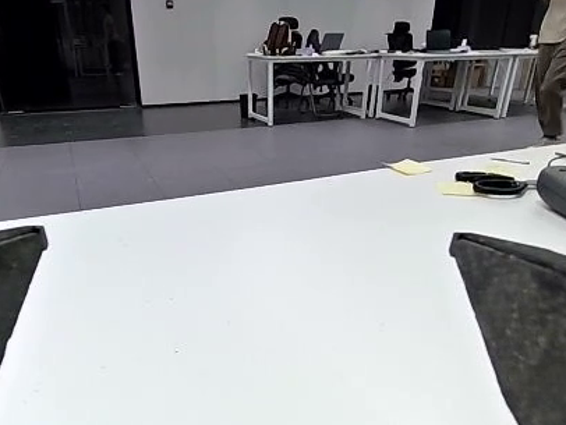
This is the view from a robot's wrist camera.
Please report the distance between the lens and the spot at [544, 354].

Close to 71 mm.

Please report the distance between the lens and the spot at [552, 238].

Close to 390 mm.

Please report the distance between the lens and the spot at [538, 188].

Close to 477 mm.

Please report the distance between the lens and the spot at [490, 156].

Close to 639 mm.

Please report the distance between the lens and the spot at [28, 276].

Close to 88 mm.

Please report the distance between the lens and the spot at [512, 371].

Close to 80 mm.

